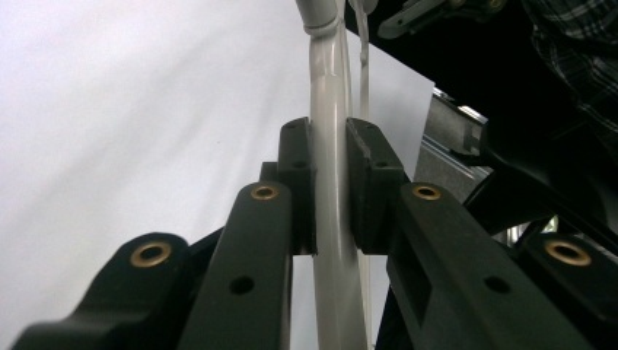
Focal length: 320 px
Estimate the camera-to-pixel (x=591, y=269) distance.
6.0 cm
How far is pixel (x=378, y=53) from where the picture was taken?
48.6 cm
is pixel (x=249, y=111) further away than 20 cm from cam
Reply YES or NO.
YES
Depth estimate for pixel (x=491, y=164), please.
39.4 cm
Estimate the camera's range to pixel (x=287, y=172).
8.7 cm
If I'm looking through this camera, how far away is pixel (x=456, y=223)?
6.9 cm
